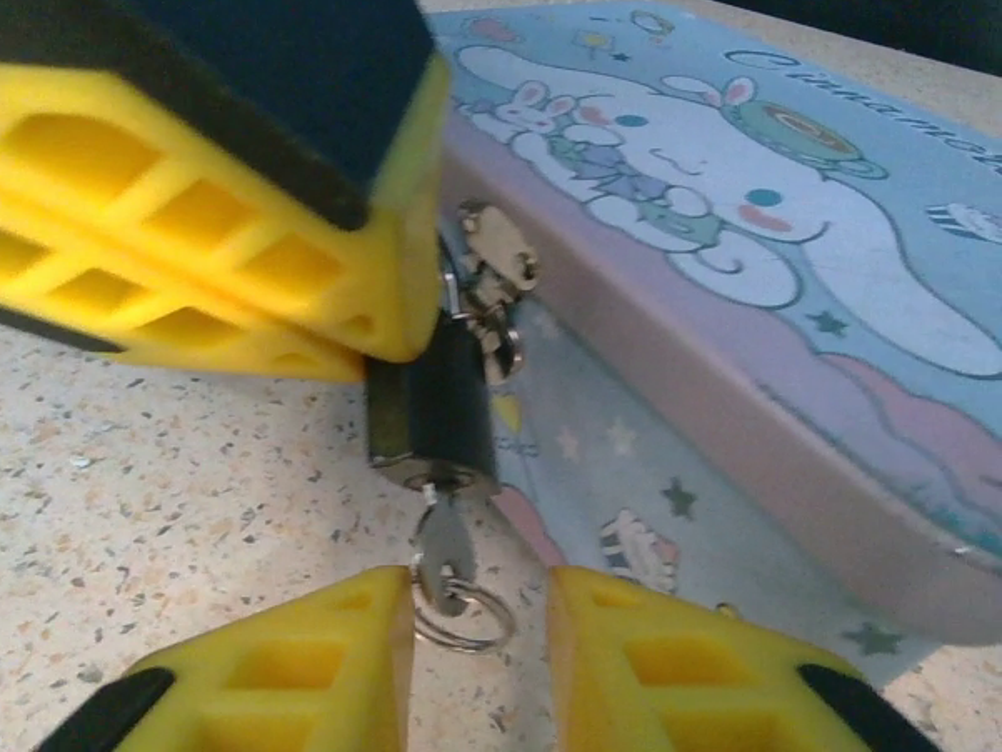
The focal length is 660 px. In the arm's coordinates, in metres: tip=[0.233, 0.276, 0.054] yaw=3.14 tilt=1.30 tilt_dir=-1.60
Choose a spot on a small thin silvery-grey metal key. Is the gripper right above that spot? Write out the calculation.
Small thin silvery-grey metal key: pixel (442, 539)
Where the gripper would land: (457, 717)
Gap right in the picture ≈ -0.006 m
Gap up in the picture ≈ 0.008 m
Picture right, in the arm's axes = (cos(yaw), sin(yaw)) = (cos(3.14), sin(3.14)) = (-1.000, 0.002)
Picture up, in the arm's axes = (-sin(yaw), cos(yaw)) = (-0.002, -1.000)
Move = gap right × picture right + gap up × picture up = -0.006 × (-1.000, 0.002) + 0.008 × (-0.002, -1.000) = (0.006, -0.008) m
Target = tip + move = (0.233, 0.276) + (0.006, -0.008) = (0.239, 0.268) m
Distance to move = √(0.006² + (-0.008)²) = 0.010 m
Lined up (within 0.02 m)? 0.010 < 0.02, so yes
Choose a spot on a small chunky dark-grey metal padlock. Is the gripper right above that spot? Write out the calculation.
Small chunky dark-grey metal padlock: pixel (427, 411)
Where the gripper would land: (457, 717)
Gap right in the picture ≈ -0.009 m
Gap up in the picture ≈ 0.016 m
Picture right, in the arm's axes = (cos(yaw), sin(yaw)) = (cos(3.14), sin(3.14)) = (-1.000, 0.002)
Picture up, in the arm's axes = (-sin(yaw), cos(yaw)) = (-0.002, -1.000)
Move = gap right × picture right + gap up × picture up = -0.009 × (-1.000, 0.002) + 0.016 × (-0.002, -1.000) = (0.009, -0.016) m
Target = tip + move = (0.233, 0.276) + (0.009, -0.016) = (0.242, 0.260) m
Distance to move = √(0.009² + (-0.016)²) = 0.018 m
Lined up (within 0.02 m)? 0.018 < 0.02, so yes
